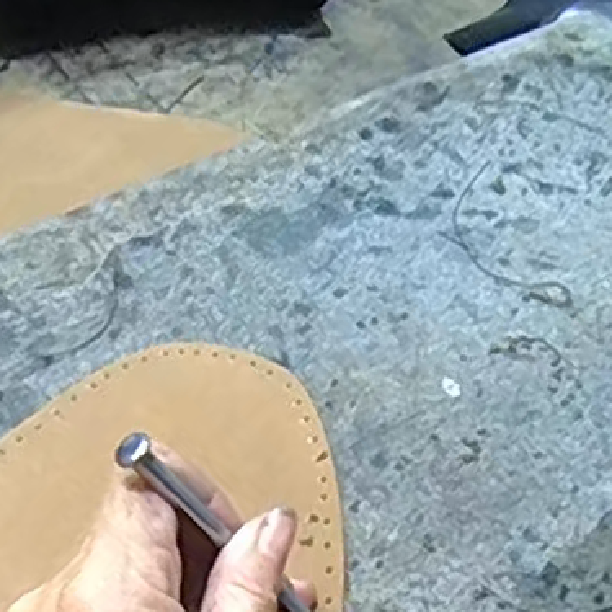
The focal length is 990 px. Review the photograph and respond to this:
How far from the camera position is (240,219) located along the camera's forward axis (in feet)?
1.33

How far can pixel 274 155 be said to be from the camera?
429 millimetres

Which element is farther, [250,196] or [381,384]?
[250,196]

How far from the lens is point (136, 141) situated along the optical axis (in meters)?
0.59

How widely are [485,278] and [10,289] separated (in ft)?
0.59

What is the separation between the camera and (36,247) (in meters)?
0.40

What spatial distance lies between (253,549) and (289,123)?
401 mm

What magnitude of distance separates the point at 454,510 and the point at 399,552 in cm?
2.3

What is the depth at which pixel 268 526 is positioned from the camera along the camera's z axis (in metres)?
0.25

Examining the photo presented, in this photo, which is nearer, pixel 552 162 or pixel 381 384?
pixel 381 384

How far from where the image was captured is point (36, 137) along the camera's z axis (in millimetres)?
606

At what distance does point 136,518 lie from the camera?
0.744 feet

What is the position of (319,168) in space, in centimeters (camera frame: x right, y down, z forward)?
(0.6, -5.8, 42.6)

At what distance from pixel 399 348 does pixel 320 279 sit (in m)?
0.04

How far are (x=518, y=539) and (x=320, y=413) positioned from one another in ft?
0.26

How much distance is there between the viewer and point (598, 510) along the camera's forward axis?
306 mm

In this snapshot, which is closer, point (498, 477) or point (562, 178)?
point (498, 477)

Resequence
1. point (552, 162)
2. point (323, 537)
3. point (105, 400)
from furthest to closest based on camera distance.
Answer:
point (552, 162) > point (105, 400) > point (323, 537)

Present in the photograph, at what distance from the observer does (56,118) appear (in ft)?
2.03

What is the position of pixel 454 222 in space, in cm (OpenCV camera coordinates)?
(6.0, -3.4, 40.2)

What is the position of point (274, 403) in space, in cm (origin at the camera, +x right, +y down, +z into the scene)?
(-1.1, 3.4, 33.9)

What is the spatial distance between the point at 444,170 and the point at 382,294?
7.7cm

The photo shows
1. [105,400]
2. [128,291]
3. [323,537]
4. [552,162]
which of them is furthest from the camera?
[552,162]
